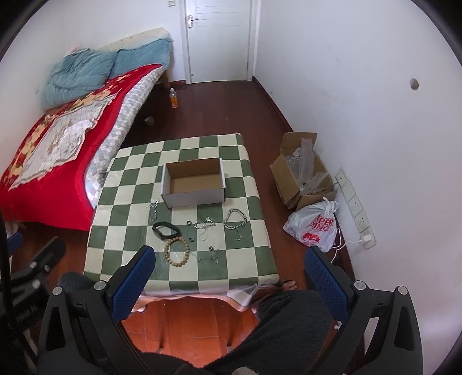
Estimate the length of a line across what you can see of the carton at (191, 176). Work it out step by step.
Physical size ≈ 14.4 cm
Edges: (190, 160), (195, 205)
Size in pixels = √((195 - 190)² + (205 - 160)²) = 45 px
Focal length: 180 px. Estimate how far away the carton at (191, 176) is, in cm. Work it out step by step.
Depth = focal length · physical size / size in pixels = 180 · 14.4 / 45 = 57.6 cm
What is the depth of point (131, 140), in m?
1.410
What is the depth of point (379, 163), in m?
0.554
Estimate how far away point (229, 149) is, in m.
0.677
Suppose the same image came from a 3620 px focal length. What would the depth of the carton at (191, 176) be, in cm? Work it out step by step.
Depth = focal length · physical size / size in pixels = 3620 · 14.4 / 45 = 1158.4 cm
